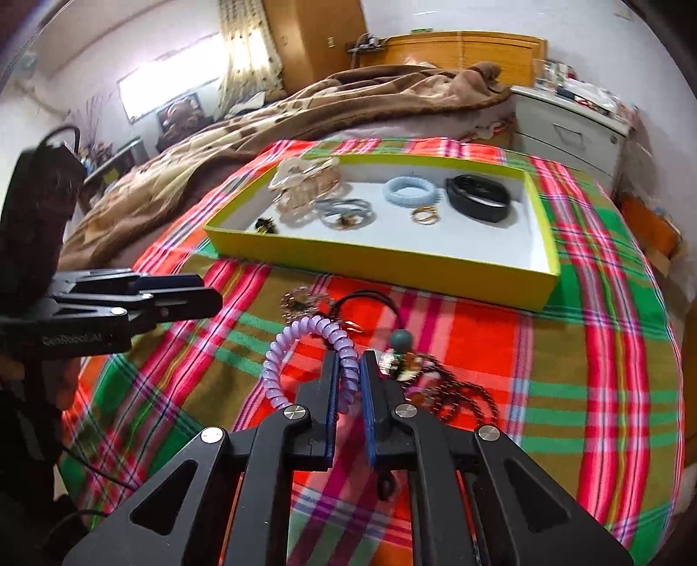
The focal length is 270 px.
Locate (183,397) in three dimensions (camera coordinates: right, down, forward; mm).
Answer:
(-107, 69, 142)

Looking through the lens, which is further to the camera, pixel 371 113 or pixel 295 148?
pixel 371 113

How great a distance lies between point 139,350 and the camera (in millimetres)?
175

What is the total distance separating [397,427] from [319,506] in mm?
68

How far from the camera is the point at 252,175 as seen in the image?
358 mm

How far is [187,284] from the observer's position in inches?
6.76

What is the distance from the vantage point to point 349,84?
1.05m

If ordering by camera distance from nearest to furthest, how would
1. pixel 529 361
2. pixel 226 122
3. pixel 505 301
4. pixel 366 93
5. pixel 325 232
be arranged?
pixel 529 361, pixel 505 301, pixel 325 232, pixel 366 93, pixel 226 122

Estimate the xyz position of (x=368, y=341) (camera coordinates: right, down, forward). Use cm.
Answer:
(1.2, 2.8, 15.2)

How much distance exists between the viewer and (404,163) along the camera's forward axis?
253 mm

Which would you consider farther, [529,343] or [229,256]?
[229,256]

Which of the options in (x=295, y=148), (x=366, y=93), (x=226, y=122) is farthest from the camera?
(x=226, y=122)

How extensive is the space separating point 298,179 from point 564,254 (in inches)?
9.54

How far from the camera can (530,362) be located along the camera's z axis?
0.12 meters

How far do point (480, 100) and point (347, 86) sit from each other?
0.76 meters

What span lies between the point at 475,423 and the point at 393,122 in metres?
0.65

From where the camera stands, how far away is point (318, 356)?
0.15 metres

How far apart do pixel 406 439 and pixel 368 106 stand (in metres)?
0.72

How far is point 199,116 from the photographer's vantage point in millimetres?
1641

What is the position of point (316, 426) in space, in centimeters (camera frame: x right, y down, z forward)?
(-0.9, 4.0, 7.3)

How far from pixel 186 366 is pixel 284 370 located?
7.7 cm

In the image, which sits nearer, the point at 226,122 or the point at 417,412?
the point at 417,412

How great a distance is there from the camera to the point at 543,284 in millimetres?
124
